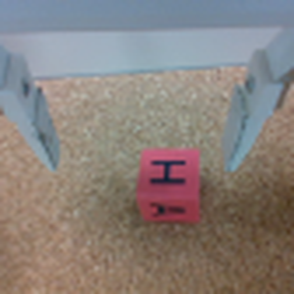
Input: Wider than 0.02 m? I mean the red cube. (yes/no)
Output: Yes
Input: How far off is the red cube from whoever took this picture?
Output: Roughly 0.206 m
